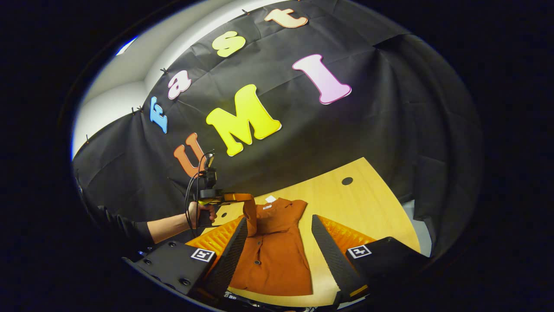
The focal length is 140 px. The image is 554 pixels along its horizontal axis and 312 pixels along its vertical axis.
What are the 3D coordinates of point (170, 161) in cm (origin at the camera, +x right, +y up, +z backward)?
(-58.1, -1.4, -59.3)

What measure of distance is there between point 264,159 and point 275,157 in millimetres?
38

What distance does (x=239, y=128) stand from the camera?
416 mm

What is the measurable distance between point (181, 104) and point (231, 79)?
0.253 m

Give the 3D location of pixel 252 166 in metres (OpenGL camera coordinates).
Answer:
(-0.084, -0.026, -0.468)

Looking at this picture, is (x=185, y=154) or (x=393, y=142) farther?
(x=185, y=154)

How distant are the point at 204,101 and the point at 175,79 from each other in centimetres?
25.3

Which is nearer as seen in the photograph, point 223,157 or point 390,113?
point 390,113

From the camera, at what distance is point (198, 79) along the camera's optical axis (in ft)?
1.215

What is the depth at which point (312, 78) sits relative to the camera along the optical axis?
12.06 inches

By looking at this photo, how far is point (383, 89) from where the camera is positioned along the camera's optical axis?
0.263 meters

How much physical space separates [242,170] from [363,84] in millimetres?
502

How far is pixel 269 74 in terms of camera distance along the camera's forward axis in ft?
1.072

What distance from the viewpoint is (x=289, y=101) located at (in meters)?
0.350

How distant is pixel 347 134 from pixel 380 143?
0.121m

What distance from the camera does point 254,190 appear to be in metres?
0.522

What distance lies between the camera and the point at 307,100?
1.108 ft

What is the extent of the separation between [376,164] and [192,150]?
2.321 feet

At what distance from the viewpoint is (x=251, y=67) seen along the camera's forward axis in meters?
0.326

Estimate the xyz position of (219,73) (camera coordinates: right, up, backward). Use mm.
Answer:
(-195, 326, -350)
